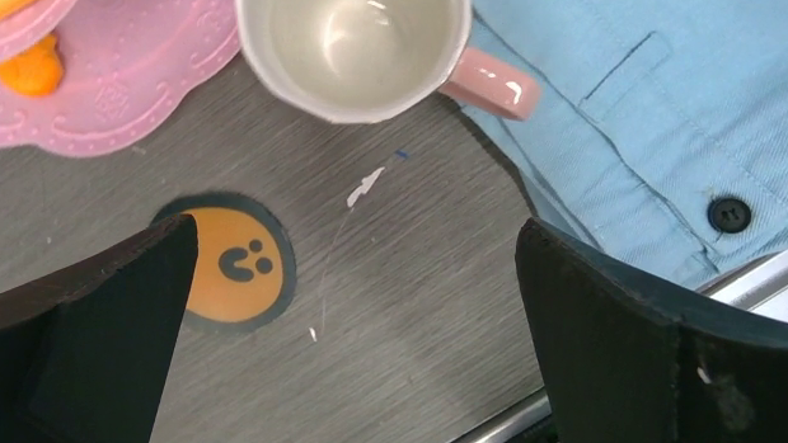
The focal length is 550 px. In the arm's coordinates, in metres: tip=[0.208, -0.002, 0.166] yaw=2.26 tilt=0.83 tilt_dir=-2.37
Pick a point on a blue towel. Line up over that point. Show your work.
Blue towel: at (695, 17)
Going straight down, the gripper lands at: (381, 182)
Error right in the picture ≈ 0.152 m
Error up in the picture ≈ 0.084 m
Picture right, in the arm's axes = (cos(yaw), sin(yaw)) = (cos(2.26), sin(2.26)) = (-0.636, 0.772)
Picture up, in the arm's axes = (-sin(yaw), cos(yaw)) = (-0.772, -0.636)
Move = error right × picture right + error up × picture up = 0.152 × (-0.636, 0.772) + 0.084 × (-0.772, -0.636) = (-0.162, 0.064) m
New position = tip + move = (0.208, -0.002) + (-0.162, 0.064) = (0.046, 0.062) m
Length of the move = √((-0.162)² + 0.064²) = 0.174 m
Lined up already (within 0.02 m)? 0.174 ≥ 0.02, so no
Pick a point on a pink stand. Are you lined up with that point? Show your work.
Pink stand: at (187, 29)
Going straight down, the gripper lands at: (381, 182)
Error right in the picture ≈ -0.105 m
Error up in the picture ≈ 0.084 m
Picture right, in the arm's axes = (cos(yaw), sin(yaw)) = (cos(2.26), sin(2.26)) = (-0.636, 0.772)
Picture up, in the arm's axes = (-sin(yaw), cos(yaw)) = (-0.772, -0.636)
Move = error right × picture right + error up × picture up = -0.105 × (-0.636, 0.772) + 0.084 × (-0.772, -0.636) = (0.002, -0.134) m
New position = tip + move = (0.208, -0.002) + (0.002, -0.134) = (0.210, -0.136) m
Length of the move = √(0.002² + (-0.134)²) = 0.134 m
Lined up (within 0.02 m)? 0.134 ≥ 0.02, so no
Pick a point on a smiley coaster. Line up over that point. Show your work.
Smiley coaster: at (231, 264)
Going straight down, the gripper lands at: (381, 182)
Error right in the picture ≈ -0.084 m
Error up in the picture ≈ -0.047 m
Picture right, in the arm's axes = (cos(yaw), sin(yaw)) = (cos(2.26), sin(2.26)) = (-0.636, 0.772)
Picture up, in the arm's axes = (-sin(yaw), cos(yaw)) = (-0.772, -0.636)
Move = error right × picture right + error up × picture up = -0.084 × (-0.636, 0.772) + (-0.047) × (-0.772, -0.636) = (0.090, -0.035) m
New position = tip + move = (0.208, -0.002) + (0.090, -0.035) = (0.298, -0.037) m
Length of the move = √(0.090² + (-0.035)²) = 0.097 m
Lined up already (within 0.02 m)? 0.097 ≥ 0.02, so no
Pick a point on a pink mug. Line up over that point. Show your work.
Pink mug: at (352, 1)
Going straight down, the gripper lands at: (381, 182)
Error right in the picture ≈ -0.014 m
Error up in the picture ≈ 0.096 m
Picture right, in the arm's axes = (cos(yaw), sin(yaw)) = (cos(2.26), sin(2.26)) = (-0.636, 0.772)
Picture up, in the arm's axes = (-sin(yaw), cos(yaw)) = (-0.772, -0.636)
Move = error right × picture right + error up × picture up = -0.014 × (-0.636, 0.772) + 0.096 × (-0.772, -0.636) = (-0.065, -0.072) m
New position = tip + move = (0.208, -0.002) + (-0.065, -0.072) = (0.143, -0.074) m
Length of the move = √((-0.065)² + (-0.072)²) = 0.097 m
Lined up already (within 0.02 m)? 0.097 ≥ 0.02, so no
